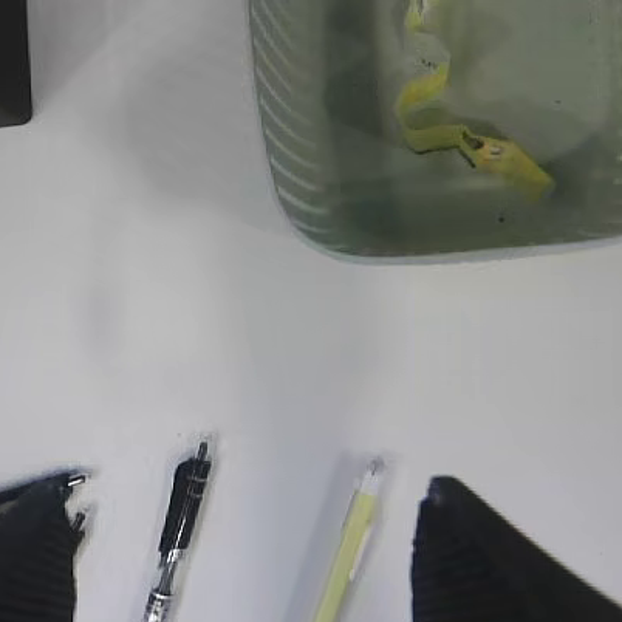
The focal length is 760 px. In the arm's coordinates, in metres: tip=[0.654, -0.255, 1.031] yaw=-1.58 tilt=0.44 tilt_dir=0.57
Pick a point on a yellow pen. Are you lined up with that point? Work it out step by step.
Yellow pen: pixel (359, 517)
Spot straight below the gripper: (353, 362)
Gap right in the picture ≈ 0.005 m
Gap up in the picture ≈ -0.067 m
Picture right, in the arm's axes = (cos(yaw), sin(yaw)) = (cos(-1.58), sin(-1.58)) = (-0.009, -1.000)
Picture up, in the arm's axes = (-sin(yaw), cos(yaw)) = (1.000, -0.009)
Move = gap right · picture right + gap up · picture up = 0.005 · (-0.009, -1.000) + (-0.067) · (1.000, -0.009) = (-0.067, -0.004) m
Target = tip + move = (0.654, -0.255) + (-0.067, -0.004) = (0.587, -0.259) m
Distance to move = √((-0.067)² + (-0.004)²) = 0.067 m
Lined up (within 0.02 m)? 0.067 ≥ 0.02, so no
